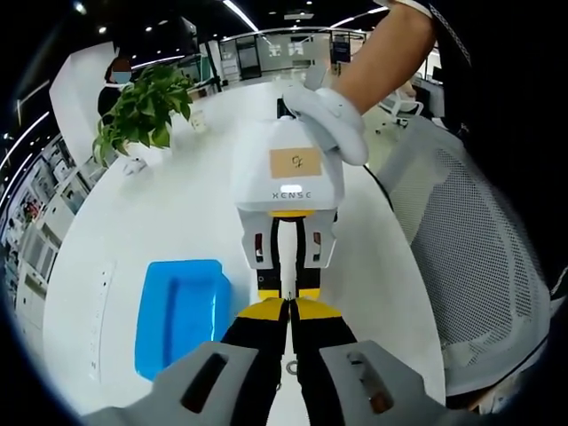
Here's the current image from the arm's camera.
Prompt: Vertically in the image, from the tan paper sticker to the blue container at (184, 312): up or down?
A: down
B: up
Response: A

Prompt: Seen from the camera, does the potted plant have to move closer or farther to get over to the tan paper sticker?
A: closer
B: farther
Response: A

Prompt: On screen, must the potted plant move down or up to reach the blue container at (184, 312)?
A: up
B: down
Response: B

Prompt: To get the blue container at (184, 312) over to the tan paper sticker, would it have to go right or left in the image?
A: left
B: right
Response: B

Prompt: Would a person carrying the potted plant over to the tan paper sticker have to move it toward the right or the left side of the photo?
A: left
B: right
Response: B

